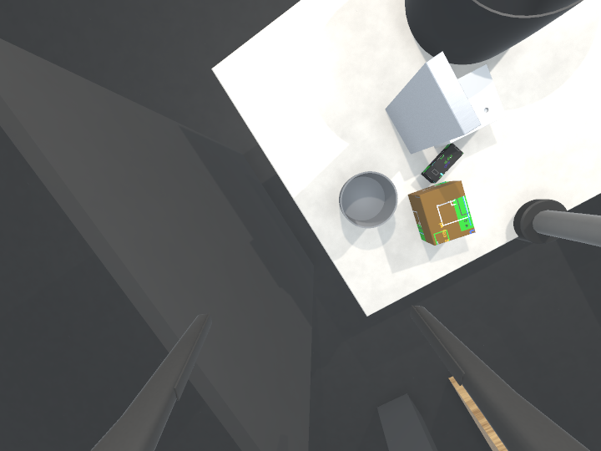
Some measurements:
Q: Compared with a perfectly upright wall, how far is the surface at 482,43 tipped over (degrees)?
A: 3
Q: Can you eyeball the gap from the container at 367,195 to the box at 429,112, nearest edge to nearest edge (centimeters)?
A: 7.8
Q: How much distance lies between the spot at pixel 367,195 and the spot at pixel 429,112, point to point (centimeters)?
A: 18.8
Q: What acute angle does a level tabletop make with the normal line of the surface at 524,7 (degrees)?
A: 90
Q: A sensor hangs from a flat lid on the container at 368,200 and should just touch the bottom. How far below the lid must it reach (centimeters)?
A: 6.1
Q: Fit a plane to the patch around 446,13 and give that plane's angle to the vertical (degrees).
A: 2
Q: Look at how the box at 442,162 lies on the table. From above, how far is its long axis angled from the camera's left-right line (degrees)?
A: 50
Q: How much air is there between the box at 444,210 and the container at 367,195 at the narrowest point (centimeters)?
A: 4.2
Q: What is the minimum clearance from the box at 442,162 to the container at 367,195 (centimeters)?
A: 7.7
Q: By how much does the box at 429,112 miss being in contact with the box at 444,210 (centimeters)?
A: 7.6
